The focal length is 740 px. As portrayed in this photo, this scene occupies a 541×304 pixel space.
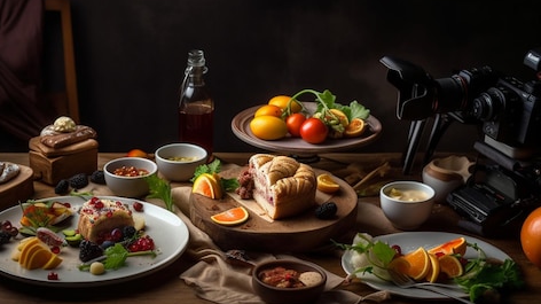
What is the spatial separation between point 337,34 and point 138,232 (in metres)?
1.77

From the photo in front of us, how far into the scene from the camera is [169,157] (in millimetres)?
2604

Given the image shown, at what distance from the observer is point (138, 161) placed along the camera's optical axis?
2511 mm

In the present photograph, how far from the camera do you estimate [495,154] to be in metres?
2.25

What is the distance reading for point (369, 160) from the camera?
9.20 ft

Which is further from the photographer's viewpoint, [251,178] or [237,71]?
[237,71]

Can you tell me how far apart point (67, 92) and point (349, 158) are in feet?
4.67

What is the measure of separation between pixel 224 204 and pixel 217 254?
0.23 metres

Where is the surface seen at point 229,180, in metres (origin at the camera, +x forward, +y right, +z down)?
(2.33, -0.13, 0.09)

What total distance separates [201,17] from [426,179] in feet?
4.96

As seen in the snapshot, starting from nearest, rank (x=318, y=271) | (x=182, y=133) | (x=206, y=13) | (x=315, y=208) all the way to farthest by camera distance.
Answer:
(x=318, y=271) → (x=315, y=208) → (x=182, y=133) → (x=206, y=13)

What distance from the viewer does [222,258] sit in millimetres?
2006

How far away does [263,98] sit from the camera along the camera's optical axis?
12.0ft

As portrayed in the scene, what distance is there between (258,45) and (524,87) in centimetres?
162

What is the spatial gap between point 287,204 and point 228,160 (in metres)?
0.70

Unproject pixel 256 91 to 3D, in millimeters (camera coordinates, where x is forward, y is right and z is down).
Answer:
(3629, -71, -298)

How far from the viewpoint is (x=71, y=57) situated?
3.36 m

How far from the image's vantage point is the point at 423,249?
6.39 feet

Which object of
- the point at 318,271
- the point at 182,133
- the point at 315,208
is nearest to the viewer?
the point at 318,271

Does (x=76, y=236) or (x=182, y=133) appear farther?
(x=182, y=133)

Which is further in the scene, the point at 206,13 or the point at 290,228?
the point at 206,13

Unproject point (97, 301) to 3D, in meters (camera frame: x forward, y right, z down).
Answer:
(1.80, -0.42, 0.37)

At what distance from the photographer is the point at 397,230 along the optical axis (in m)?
2.25
